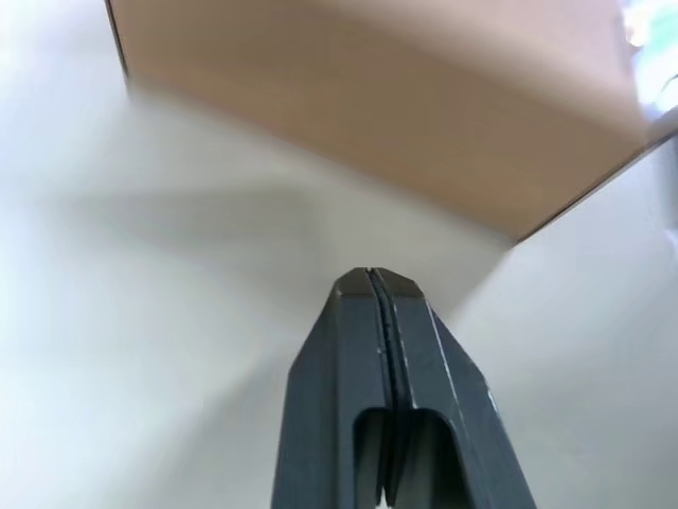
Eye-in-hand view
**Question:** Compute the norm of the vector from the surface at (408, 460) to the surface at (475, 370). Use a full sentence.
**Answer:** The 3D distance between the surface at (408, 460) and the surface at (475, 370) comes to 1.7 centimeters.

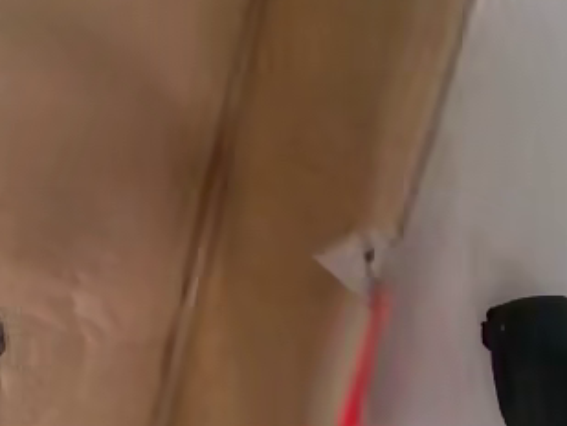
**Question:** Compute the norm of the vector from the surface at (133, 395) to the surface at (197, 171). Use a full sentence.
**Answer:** The 3D distance between the surface at (133, 395) and the surface at (197, 171) comes to 4.5 centimeters.

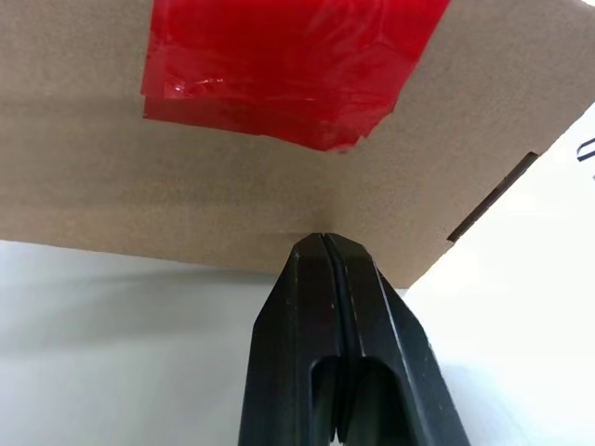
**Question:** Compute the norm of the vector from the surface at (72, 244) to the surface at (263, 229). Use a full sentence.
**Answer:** The 3D distance between the surface at (72, 244) and the surface at (263, 229) comes to 5.2 centimeters.

